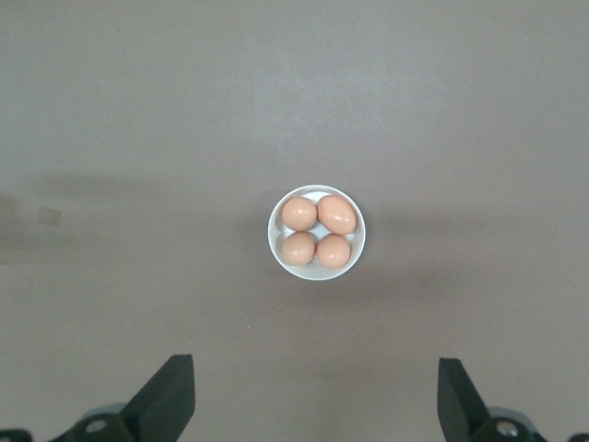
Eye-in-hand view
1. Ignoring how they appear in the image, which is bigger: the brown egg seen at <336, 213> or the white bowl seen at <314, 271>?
The white bowl
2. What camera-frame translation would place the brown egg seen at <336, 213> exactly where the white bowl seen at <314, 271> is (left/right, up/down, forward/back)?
27 mm left, 71 mm down, 12 mm forward
